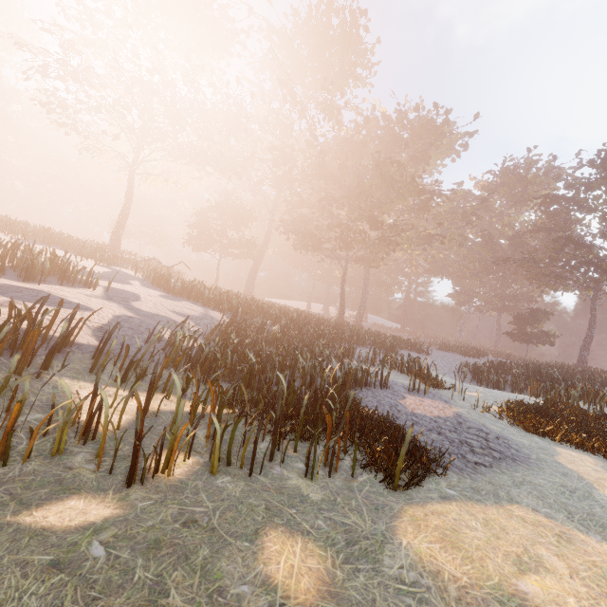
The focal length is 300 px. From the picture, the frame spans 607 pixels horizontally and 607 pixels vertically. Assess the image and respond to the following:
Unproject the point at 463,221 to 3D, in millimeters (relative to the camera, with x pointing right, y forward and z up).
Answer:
(23662, 44938, 12147)

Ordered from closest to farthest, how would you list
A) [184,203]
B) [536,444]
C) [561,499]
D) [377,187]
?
[561,499]
[536,444]
[377,187]
[184,203]

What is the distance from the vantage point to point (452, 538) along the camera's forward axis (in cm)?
393

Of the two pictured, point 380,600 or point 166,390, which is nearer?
point 380,600

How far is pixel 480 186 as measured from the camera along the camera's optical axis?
53531 mm

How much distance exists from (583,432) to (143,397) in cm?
1182

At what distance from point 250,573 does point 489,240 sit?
2177 inches

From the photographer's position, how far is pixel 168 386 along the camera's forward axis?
7.38 meters

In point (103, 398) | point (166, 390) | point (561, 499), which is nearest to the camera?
point (103, 398)

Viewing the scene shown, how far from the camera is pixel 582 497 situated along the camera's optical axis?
5543 millimetres

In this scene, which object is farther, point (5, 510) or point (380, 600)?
point (5, 510)

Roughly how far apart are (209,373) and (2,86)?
76.7m

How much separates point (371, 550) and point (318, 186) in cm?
3896

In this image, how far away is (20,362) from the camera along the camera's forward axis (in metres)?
5.67

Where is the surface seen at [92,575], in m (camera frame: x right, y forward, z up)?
(-1.88, 2.71, -2.42)

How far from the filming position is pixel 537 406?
1162 centimetres

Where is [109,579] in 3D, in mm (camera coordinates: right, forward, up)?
(-1726, 2701, -2452)

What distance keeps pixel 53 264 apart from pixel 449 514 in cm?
1654

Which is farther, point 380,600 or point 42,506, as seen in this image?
point 42,506

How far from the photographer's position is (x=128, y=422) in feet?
17.7

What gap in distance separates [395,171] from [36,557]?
40.6 m

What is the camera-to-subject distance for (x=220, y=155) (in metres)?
28.0

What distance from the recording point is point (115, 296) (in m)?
13.6
